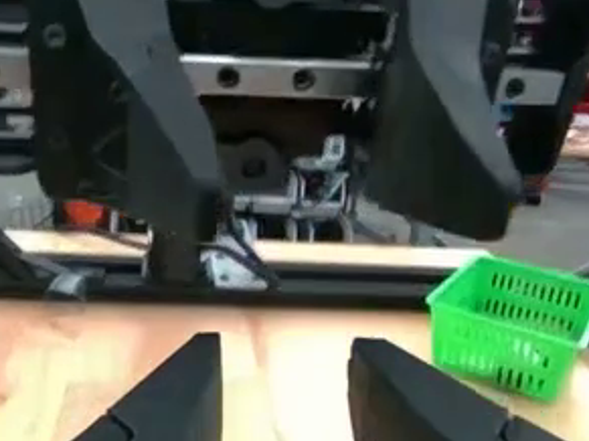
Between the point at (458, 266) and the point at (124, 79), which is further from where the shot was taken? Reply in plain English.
Measured from the camera, the farther of the point at (124, 79) and the point at (458, 266) is the point at (458, 266).
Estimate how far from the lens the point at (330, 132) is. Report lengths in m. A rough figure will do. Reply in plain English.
Seen from the camera, the point at (330, 132) lies at a depth of 0.20 m.
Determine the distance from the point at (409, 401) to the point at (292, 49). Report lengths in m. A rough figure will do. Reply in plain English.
The point at (409, 401) and the point at (292, 49) sit about 0.13 m from each other.
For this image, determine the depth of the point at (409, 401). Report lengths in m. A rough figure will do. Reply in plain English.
Looking through the camera, the point at (409, 401) is about 0.08 m away.
